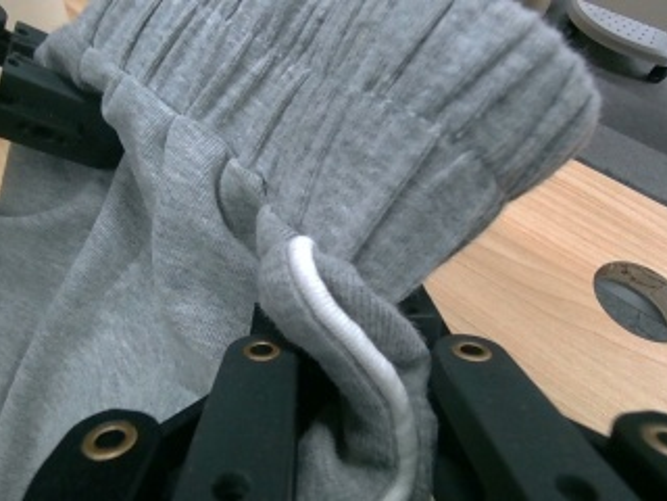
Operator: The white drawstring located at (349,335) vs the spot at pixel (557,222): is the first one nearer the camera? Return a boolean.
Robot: true
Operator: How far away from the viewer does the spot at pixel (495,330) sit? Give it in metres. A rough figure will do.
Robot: 0.23 m
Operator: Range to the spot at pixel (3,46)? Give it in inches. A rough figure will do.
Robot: 5 in
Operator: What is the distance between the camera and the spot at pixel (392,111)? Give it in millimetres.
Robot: 80 mm
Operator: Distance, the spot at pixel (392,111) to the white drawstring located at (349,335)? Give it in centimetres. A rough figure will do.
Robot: 4 cm
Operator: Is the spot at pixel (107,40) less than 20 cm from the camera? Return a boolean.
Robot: true
